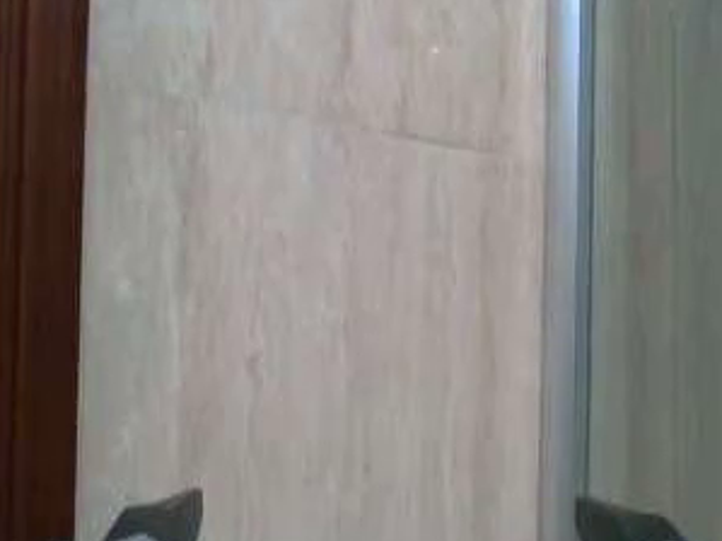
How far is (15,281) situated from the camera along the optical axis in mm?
526

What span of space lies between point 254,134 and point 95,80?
0.431 ft

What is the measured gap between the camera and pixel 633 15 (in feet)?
2.671

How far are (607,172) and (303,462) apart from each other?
0.395 m

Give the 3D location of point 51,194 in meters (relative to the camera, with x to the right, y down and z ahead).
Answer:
(-0.212, -0.040, 0.536)

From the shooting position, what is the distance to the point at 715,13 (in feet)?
2.653

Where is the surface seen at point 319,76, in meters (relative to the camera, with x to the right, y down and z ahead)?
(-0.036, -0.128, 0.684)

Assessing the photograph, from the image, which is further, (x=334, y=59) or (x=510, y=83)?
(x=510, y=83)

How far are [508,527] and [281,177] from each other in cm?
35.9

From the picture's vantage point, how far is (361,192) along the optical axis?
70.5cm

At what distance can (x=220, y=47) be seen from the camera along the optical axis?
24.88 inches

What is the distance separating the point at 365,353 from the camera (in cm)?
70.5

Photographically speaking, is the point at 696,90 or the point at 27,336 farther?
the point at 696,90

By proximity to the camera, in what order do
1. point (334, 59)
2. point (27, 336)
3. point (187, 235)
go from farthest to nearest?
point (334, 59), point (187, 235), point (27, 336)

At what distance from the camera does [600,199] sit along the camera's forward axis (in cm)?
82.2

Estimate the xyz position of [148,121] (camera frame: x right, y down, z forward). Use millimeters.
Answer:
(-162, -86, 597)

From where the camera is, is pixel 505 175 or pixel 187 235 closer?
pixel 187 235

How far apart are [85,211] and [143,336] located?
3.22 inches

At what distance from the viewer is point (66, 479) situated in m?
0.537

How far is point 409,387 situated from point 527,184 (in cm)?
21.7

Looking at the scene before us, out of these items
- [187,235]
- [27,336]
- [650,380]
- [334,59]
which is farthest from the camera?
[650,380]

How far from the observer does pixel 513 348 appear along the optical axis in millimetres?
807

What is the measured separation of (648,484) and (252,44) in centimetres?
49.3
